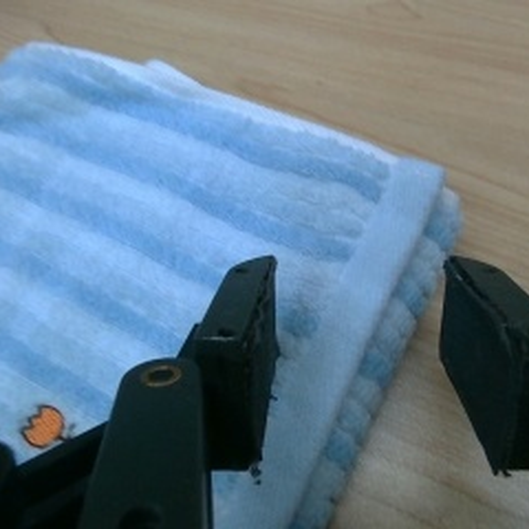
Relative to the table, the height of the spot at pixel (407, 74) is 0.000 meters.
